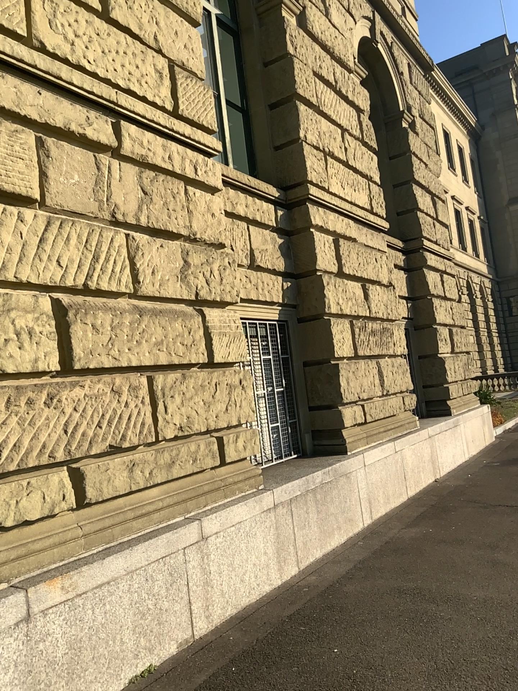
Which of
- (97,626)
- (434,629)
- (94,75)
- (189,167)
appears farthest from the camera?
(189,167)

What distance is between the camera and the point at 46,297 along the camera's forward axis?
3.30 metres

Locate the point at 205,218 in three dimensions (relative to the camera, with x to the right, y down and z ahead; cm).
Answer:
(-45, -101, 488)

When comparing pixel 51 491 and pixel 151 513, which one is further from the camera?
pixel 151 513

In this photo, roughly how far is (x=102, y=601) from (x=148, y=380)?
4.49 ft

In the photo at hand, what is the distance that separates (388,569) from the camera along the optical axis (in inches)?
173

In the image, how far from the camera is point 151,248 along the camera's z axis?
4.16 meters

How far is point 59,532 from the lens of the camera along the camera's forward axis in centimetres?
313

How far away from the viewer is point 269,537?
4.47 meters

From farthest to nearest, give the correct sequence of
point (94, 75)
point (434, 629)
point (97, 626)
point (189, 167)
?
point (189, 167) → point (94, 75) → point (434, 629) → point (97, 626)

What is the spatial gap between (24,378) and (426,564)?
324cm

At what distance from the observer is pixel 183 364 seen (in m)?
4.18

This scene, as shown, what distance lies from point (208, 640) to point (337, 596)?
3.37 ft

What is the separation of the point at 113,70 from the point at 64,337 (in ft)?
6.66

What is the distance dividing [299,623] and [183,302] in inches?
92.4

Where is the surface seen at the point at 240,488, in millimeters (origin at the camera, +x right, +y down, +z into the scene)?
(-139, 1179, 4496)

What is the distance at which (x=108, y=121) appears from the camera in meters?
3.98

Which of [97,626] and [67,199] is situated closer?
[97,626]

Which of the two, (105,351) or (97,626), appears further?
(105,351)

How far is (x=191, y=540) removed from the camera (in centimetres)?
376

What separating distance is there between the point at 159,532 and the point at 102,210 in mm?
2117

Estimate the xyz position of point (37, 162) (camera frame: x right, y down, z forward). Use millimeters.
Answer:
(-1313, -1050, 3426)

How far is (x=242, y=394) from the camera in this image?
4.78 meters
